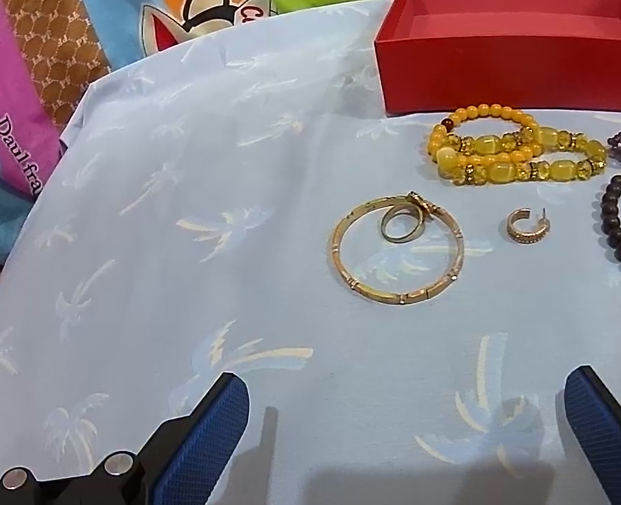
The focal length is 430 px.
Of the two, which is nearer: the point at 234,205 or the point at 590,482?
the point at 590,482

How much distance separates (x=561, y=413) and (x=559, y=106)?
0.622 ft

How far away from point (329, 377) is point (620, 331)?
10.4cm

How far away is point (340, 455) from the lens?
0.122 metres

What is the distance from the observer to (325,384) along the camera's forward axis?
0.463ft

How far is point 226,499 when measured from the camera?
0.121 metres

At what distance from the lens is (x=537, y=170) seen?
6.96 inches

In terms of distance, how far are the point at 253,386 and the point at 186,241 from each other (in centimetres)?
10.0

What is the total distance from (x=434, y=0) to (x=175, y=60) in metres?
0.294

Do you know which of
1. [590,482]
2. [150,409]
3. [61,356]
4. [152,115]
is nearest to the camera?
[590,482]

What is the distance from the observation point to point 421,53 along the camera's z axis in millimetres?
215

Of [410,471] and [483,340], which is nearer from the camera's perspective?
[410,471]

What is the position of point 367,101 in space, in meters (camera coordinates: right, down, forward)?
(0.036, -0.103, 0.276)

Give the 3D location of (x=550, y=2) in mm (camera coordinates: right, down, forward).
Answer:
(237, -269, 337)

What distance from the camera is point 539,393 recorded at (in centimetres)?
11.4

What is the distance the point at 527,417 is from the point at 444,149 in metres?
0.131

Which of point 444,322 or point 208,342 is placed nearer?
point 444,322

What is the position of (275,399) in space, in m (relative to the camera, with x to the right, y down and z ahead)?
(-0.014, 0.051, 0.143)

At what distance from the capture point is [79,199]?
11.90 inches

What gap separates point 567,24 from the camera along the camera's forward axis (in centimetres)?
31.7

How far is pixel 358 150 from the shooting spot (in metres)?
0.235

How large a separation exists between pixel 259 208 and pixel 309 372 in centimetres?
10.3

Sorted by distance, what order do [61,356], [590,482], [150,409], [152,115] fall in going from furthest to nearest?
[152,115] → [61,356] → [150,409] → [590,482]
